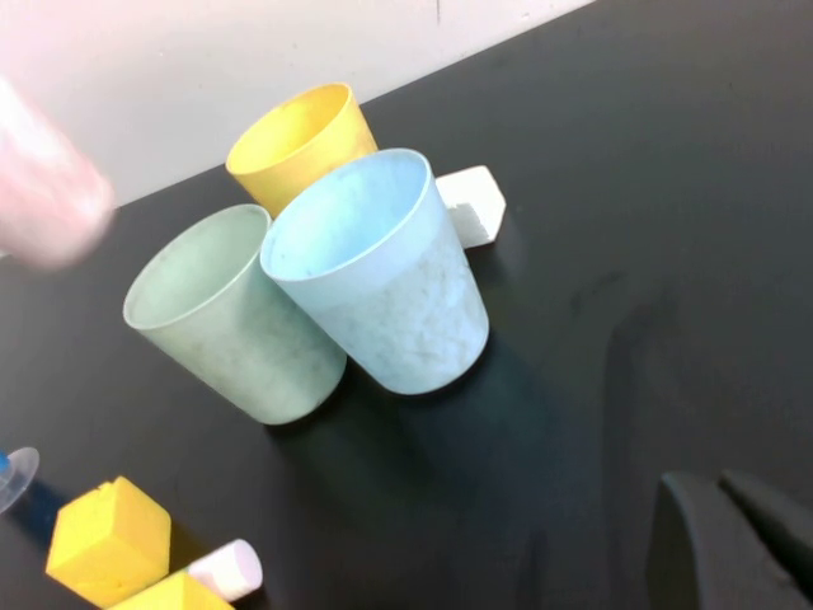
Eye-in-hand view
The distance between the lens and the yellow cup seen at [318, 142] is 15 inches.
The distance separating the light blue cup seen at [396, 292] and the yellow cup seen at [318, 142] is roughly 5 inches.
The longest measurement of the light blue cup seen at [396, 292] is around 4 inches.
